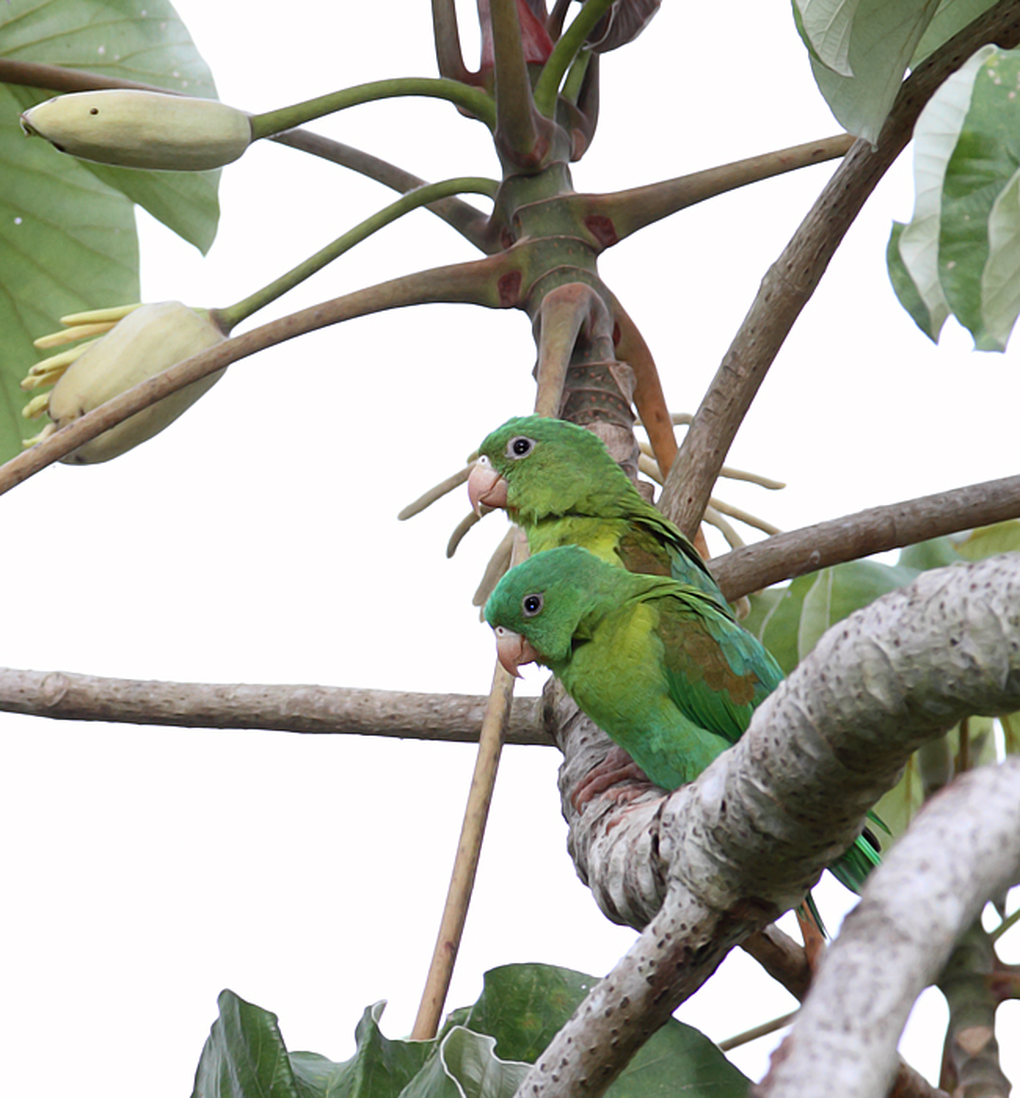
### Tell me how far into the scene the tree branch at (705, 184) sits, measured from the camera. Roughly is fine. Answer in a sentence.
Relative to the camera, the tree branch at (705, 184) sits at a depth of 0.74 m.

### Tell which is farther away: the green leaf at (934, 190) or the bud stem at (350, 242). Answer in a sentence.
Given the green leaf at (934, 190) and the bud stem at (350, 242), the farther one from the lens is the bud stem.

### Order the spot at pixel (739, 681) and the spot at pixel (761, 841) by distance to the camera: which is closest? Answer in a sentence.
In the depth comparison of the spot at pixel (739, 681) and the spot at pixel (761, 841), the closer one is the spot at pixel (761, 841).

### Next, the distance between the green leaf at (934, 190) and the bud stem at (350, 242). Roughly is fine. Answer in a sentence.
distance from the green leaf at (934, 190) to the bud stem at (350, 242) is roughly 0.24 m

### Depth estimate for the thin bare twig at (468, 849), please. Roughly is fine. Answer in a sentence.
Relative to the camera, the thin bare twig at (468, 849) sits at a depth of 0.58 m.

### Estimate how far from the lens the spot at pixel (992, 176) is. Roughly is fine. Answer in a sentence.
In this image, the depth of the spot at pixel (992, 176) is roughly 0.58 m.

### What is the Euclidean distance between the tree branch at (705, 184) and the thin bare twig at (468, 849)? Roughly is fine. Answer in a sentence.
Between the tree branch at (705, 184) and the thin bare twig at (468, 849), the distance is 0.30 m.

